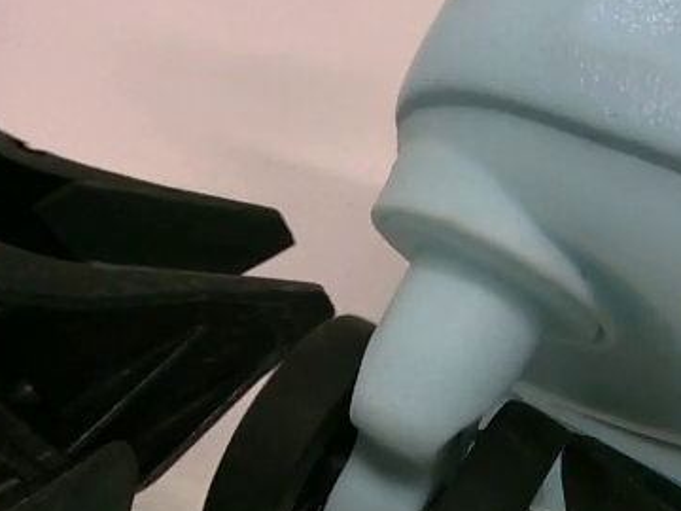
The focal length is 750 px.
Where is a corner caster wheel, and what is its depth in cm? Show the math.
Location: (265, 470)
Edges: (236, 431), (343, 464)
Apparent span = sqrt((343 - 236)^2 + (464 - 431)^2) = 112 px
Real span: about 1.9 cm
Depth = focal length * real span / apparent span = 750 * 1.9 / 112 = 12.7 cm
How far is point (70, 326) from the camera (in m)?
0.174
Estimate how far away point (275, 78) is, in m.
0.429
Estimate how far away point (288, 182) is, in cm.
40.3
